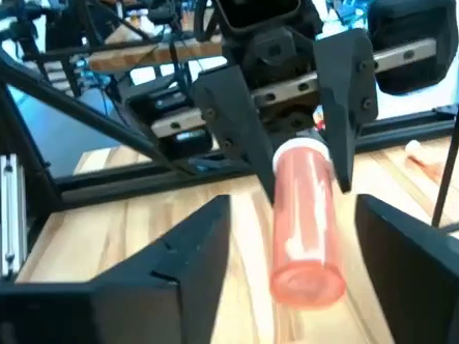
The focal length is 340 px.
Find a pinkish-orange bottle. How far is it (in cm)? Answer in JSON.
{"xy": [307, 283], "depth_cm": 9.2}
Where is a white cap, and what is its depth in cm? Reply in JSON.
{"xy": [299, 142], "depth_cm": 13.8}
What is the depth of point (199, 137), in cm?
22.1
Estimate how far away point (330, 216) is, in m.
0.108
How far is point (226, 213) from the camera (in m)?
0.091
